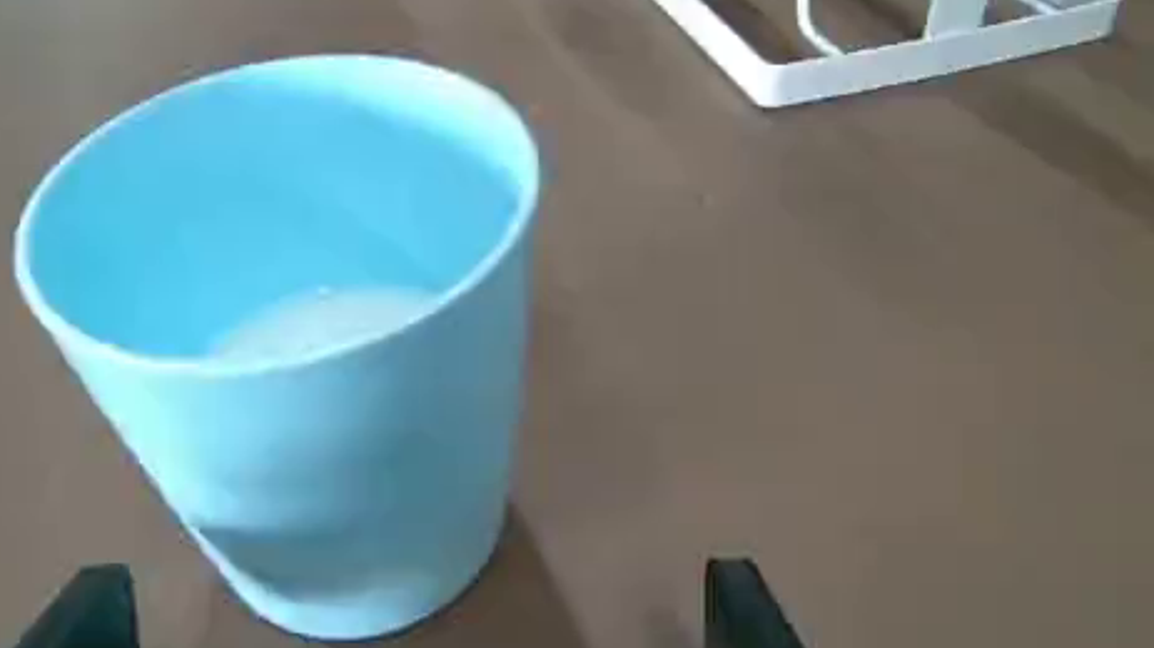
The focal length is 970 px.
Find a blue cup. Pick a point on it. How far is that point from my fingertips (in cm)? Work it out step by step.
Where the fingertips would meet: pixel (428, 566), depth ≈ 15.6 cm
Blue cup: pixel (275, 262), depth ≈ 17.9 cm
Ahead = object depth − fingertip depth = 17.9 − 15.6 = 2.3 cm
Right of the fingertips ≈ -3.0 cm
Down from the fingertips ≈ -4.8 cm
Straight-line distance = √(ahead² + right² + down²) = √(2.3² + (-3.0)² + (-4.8)²) = 6.1 cm
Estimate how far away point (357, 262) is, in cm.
18.1
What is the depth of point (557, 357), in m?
0.225
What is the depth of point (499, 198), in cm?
15.5
